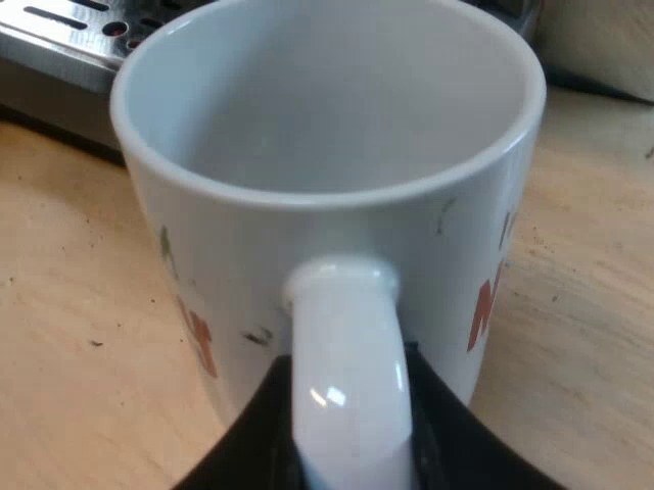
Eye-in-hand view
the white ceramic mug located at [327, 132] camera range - 0.17m
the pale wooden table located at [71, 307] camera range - 0.27m
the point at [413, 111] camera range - 0.16m
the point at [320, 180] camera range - 0.18m
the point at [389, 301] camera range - 0.10m
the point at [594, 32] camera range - 0.32m
